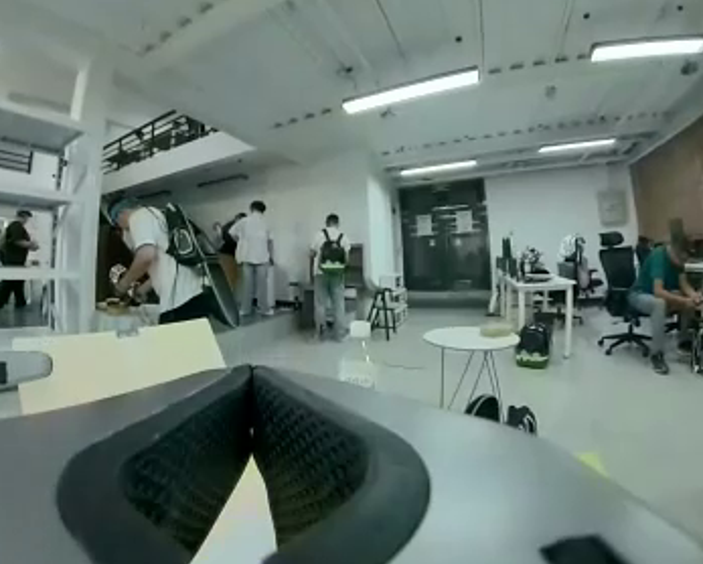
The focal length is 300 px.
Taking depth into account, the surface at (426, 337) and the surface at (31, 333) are 7.8 ft apart.
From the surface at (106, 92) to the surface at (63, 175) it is 2.5 ft.
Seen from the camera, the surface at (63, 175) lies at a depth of 4.5 ft.
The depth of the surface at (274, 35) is 6.4 ft.
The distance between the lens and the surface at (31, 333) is 4.1 ft.
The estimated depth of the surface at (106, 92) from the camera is 4.9 ft.
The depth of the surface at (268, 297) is 14.7 ft.
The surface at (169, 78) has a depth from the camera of 6.9 ft.
